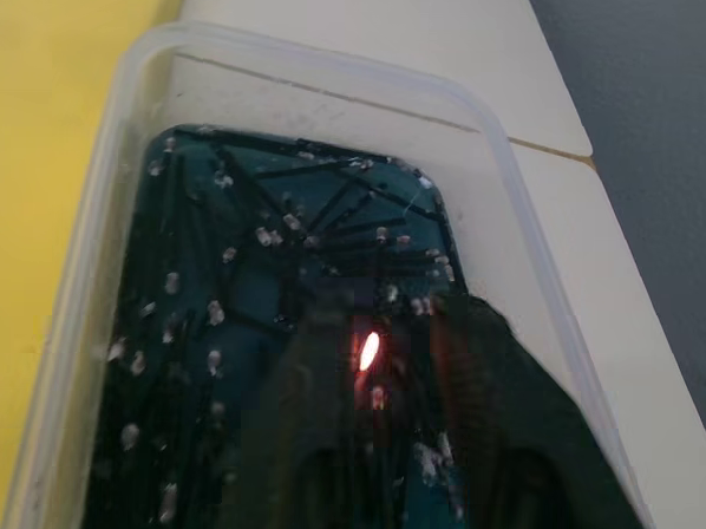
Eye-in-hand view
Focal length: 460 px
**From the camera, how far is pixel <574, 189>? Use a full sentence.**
In this image, the depth of pixel <574, 189> is roughly 29 centimetres.

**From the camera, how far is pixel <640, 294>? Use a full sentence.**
In this image, the depth of pixel <640, 294> is roughly 27 centimetres.

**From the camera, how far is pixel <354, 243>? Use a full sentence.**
In this image, the depth of pixel <354, 243> is roughly 16 centimetres.

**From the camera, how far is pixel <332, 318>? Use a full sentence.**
In this image, the depth of pixel <332, 318> is roughly 8 centimetres.

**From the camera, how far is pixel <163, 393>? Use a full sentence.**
In this image, the depth of pixel <163, 393> is roughly 12 centimetres.

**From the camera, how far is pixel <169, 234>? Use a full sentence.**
In this image, the depth of pixel <169, 234> is roughly 14 centimetres.

